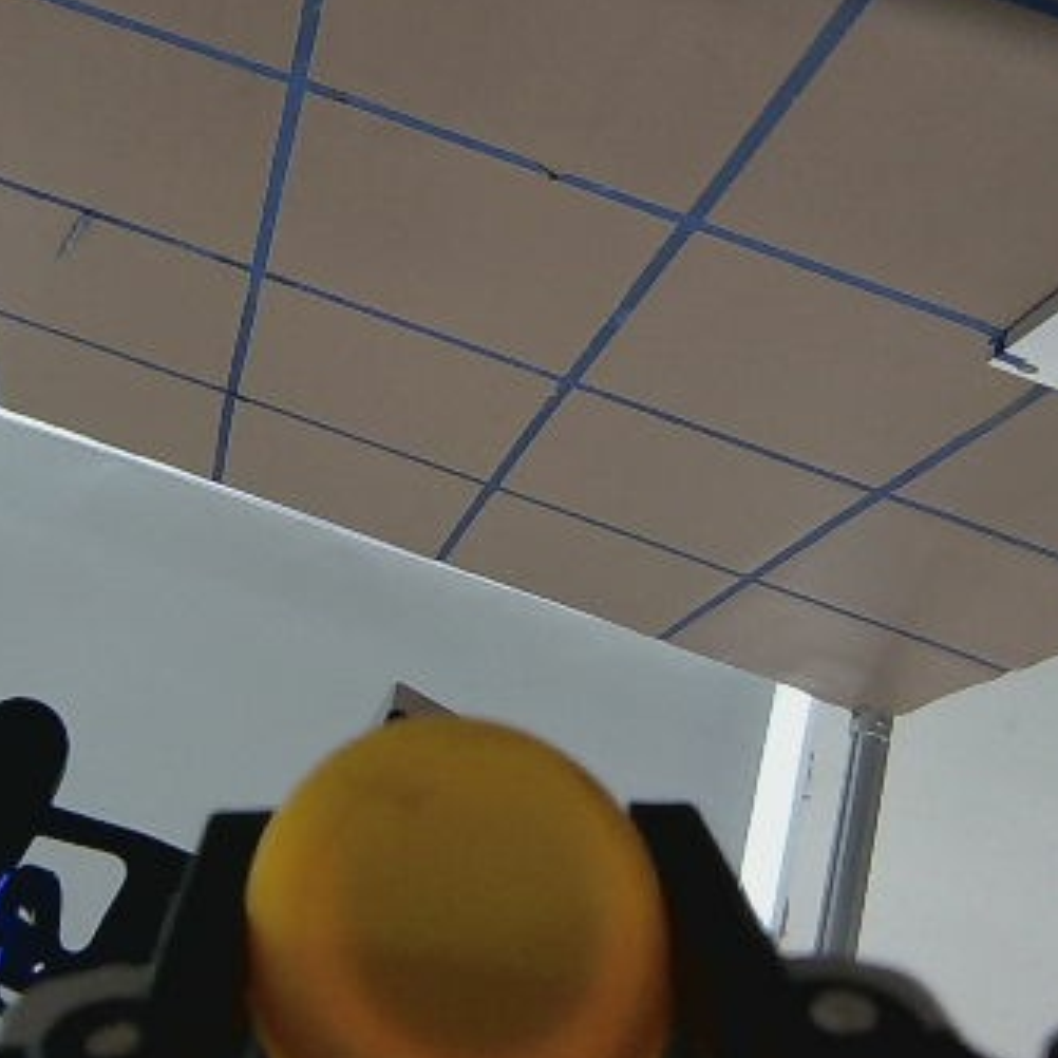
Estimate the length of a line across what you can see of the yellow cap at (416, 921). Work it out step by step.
Real span: about 3.8 cm
Opposite edges: (248, 921), (666, 921)
Span in the image = 666 - 248 = 418 px
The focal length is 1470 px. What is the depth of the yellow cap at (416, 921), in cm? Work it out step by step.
Distance from the camera = focal length * real span / span in the image = 1470 * 3.8 / 418 = 13.4 cm
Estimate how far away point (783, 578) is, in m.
1.263
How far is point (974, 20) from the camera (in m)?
0.645
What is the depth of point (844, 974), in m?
0.117
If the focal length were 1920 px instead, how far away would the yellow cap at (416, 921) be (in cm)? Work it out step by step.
Distance from the camera = focal length * real span / span in the image = 1920 * 3.8 / 418 = 17.5 cm
